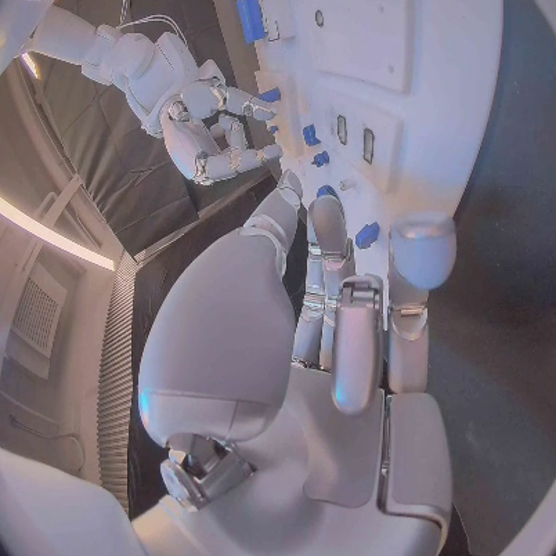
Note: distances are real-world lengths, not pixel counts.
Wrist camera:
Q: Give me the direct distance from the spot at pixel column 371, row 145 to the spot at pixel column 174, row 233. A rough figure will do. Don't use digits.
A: fifty-nine inches
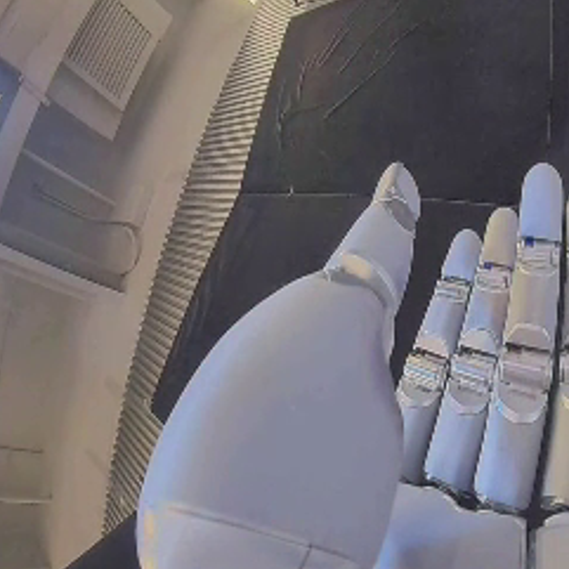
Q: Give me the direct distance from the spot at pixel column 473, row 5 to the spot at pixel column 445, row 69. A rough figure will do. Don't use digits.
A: nine inches
